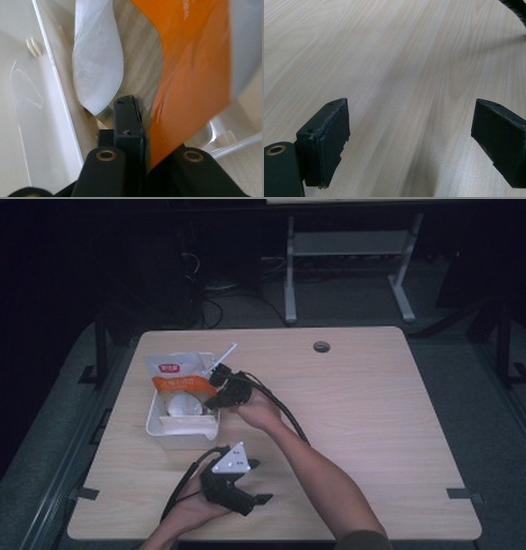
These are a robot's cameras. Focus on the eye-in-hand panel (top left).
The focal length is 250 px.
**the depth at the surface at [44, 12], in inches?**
Estimated at 6.0 inches.

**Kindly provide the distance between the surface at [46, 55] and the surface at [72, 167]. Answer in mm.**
My estimate is 95 millimeters.

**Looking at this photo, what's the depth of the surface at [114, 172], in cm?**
Close to 6.5 centimeters.

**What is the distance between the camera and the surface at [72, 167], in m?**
0.165 meters, roughly.

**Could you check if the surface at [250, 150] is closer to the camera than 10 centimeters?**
No

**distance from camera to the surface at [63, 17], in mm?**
177 millimeters or so.

